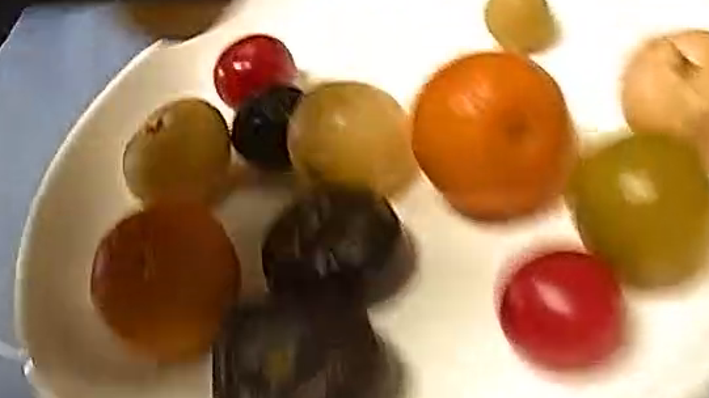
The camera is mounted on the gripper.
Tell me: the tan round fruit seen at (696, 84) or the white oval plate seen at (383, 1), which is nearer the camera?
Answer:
The tan round fruit
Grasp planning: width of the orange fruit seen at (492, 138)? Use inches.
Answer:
~1.7 inches
